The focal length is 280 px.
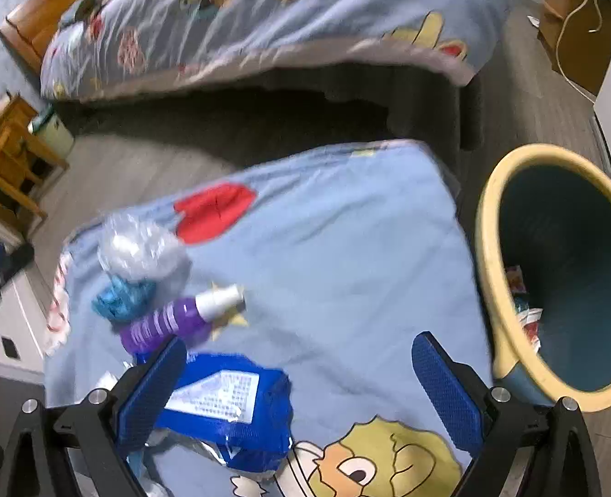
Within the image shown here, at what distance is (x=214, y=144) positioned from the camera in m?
0.68

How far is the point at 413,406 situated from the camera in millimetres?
167

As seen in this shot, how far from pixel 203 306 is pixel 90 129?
146.7cm

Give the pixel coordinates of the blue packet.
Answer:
(229,414)

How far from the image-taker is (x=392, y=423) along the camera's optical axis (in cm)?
16.6

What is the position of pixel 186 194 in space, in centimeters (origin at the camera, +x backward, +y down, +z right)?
(-28.7, -6.0, -13.0)

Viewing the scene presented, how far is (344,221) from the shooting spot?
0.24 m

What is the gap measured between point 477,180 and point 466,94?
219 mm

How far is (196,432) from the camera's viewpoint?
0.458ft

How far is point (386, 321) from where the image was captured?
200mm

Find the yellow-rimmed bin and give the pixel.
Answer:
(568,276)

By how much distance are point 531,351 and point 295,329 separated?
18.0cm

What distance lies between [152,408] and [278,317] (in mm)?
150

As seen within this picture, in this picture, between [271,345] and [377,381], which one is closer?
[377,381]

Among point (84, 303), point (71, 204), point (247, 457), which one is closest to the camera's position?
point (247, 457)

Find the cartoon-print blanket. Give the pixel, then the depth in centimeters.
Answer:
(348, 258), 22.7 centimeters

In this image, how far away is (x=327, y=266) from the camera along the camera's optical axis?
0.751 ft

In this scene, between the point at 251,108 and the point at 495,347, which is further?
the point at 251,108

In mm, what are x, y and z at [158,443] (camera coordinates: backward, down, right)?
(-188, 180, -136)

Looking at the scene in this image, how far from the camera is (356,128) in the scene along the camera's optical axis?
0.60 metres
